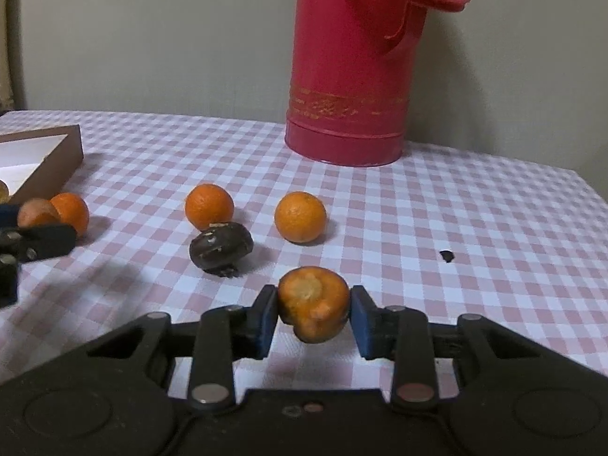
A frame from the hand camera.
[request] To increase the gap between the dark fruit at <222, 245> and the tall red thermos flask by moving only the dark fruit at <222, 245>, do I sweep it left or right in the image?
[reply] left
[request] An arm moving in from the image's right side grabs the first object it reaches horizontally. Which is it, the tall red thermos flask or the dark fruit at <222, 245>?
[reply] the tall red thermos flask
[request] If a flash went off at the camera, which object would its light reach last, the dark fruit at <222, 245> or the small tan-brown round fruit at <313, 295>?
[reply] the dark fruit
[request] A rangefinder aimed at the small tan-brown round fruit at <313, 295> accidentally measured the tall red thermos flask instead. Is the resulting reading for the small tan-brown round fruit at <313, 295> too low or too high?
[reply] too high
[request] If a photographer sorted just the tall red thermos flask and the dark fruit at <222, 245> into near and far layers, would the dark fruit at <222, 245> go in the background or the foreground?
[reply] the foreground
